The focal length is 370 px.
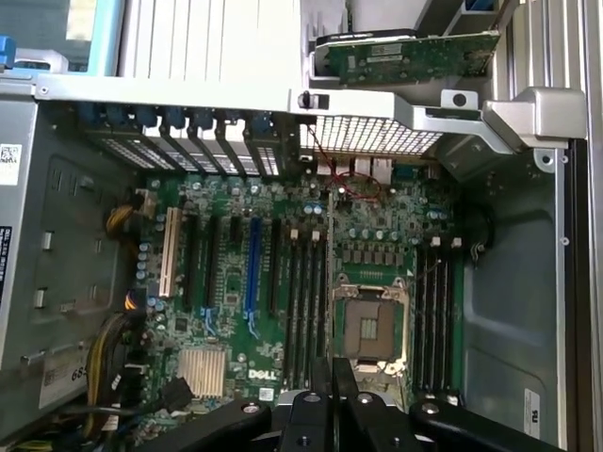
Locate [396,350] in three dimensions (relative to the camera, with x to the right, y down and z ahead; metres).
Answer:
(0.092, 0.117, 0.357)

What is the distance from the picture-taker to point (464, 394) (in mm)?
346

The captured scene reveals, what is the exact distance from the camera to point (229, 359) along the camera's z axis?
35.8 cm

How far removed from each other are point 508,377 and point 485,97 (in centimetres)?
29.1

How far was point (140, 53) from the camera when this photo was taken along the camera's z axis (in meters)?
0.41

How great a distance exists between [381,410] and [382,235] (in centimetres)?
28.1

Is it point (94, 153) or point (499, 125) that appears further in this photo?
point (94, 153)

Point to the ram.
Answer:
(330, 282)

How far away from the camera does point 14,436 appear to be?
23.6 cm

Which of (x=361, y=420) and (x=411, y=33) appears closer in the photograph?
(x=361, y=420)

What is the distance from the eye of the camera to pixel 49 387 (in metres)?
0.26

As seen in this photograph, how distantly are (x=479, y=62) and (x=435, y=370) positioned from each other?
0.964 feet

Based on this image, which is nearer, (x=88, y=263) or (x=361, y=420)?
(x=361, y=420)

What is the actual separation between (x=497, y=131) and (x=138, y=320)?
301mm

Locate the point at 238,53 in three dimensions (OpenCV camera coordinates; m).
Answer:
(-0.069, -0.198, 0.411)

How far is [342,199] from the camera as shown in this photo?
0.37 meters

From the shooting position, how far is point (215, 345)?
1.179 feet

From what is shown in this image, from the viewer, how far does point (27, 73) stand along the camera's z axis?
23.3 cm
